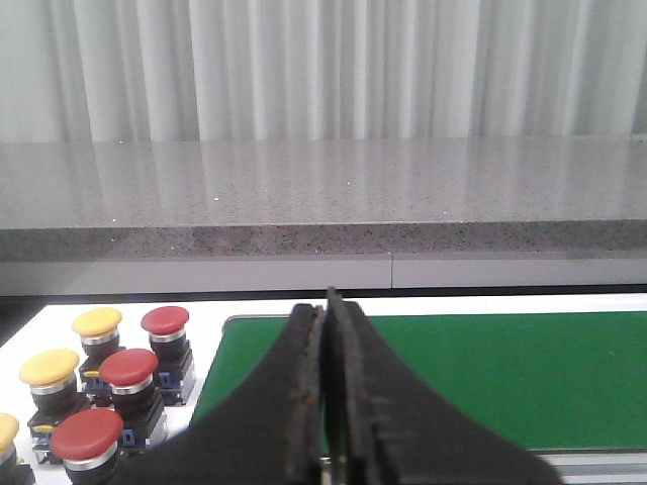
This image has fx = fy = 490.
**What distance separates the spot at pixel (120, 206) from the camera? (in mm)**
~641 mm

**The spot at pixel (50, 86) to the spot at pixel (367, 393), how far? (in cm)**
~116.4 cm

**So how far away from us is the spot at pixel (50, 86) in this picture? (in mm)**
~1040 mm

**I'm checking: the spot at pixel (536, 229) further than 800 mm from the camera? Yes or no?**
no

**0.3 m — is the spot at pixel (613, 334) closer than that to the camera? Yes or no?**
no

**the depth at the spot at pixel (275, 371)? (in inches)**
~3.4 in

